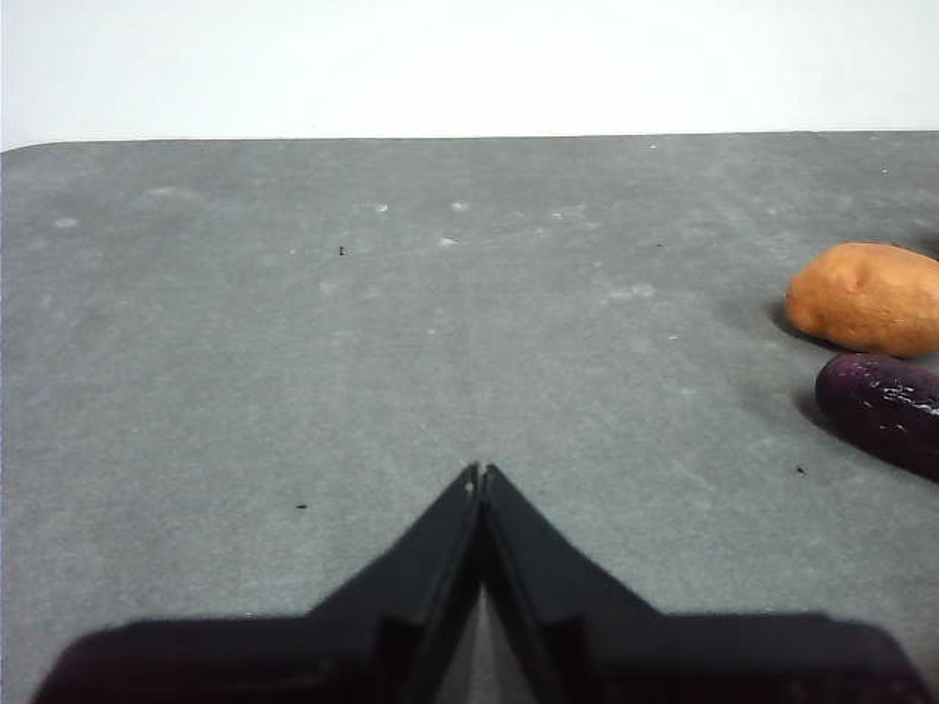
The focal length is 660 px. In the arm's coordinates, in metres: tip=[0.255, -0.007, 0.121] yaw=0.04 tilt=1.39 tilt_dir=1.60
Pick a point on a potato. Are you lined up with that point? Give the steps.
Potato: at (869, 298)
Going straight down, the gripper lands: below the image
Error right in the image ≈ 0.206 m
Error up in the image ≈ 0.217 m
Image right, in the arm's axes = (cos(yaw), sin(yaw)) = (cos(0.04), sin(0.04)) = (0.999, 0.040)
Image up, in the arm's axes = (-sin(yaw), cos(yaw)) = (-0.040, 0.999)
Move = error right × image right + error up × image up = 0.206 × (0.999, 0.040) + 0.217 × (-0.040, 0.999) = (0.197, 0.225) m
Target = tip + move = (0.255, -0.007) + (0.197, 0.225) = (0.452, 0.218) m
Distance to move = √(0.197² + 0.225²) = 0.299 m
Lined up (within 0.02 m)? 0.299 ≥ 0.02, so no
